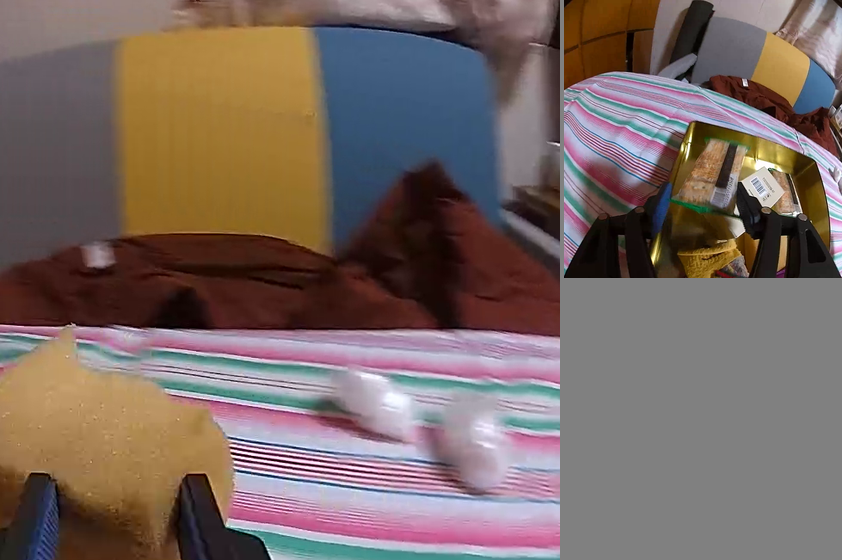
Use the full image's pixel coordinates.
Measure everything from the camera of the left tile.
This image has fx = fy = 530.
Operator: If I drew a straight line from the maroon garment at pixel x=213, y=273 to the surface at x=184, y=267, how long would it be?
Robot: ~5.2 cm
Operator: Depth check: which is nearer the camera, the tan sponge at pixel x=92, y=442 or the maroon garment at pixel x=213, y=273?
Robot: the tan sponge
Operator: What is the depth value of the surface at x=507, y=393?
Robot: ~39.9 cm
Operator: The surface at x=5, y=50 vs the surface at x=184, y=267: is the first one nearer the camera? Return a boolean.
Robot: false
